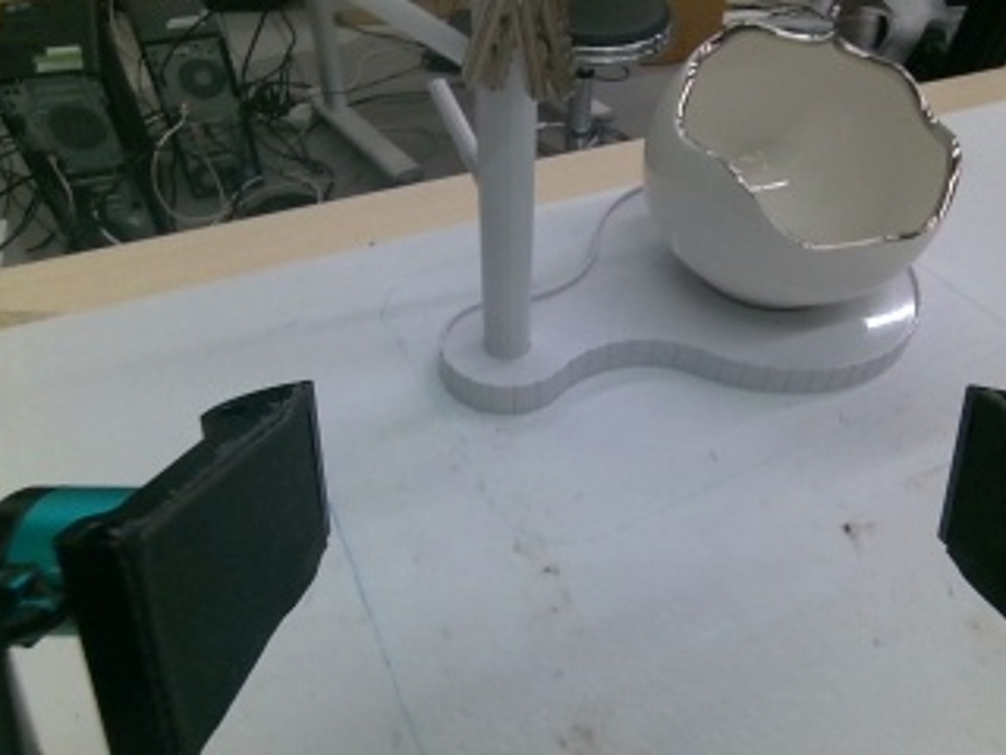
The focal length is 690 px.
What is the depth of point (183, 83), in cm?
138.0
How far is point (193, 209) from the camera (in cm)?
148.4
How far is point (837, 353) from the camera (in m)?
0.309
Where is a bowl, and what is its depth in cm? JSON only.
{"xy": [800, 146], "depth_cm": 34.9}
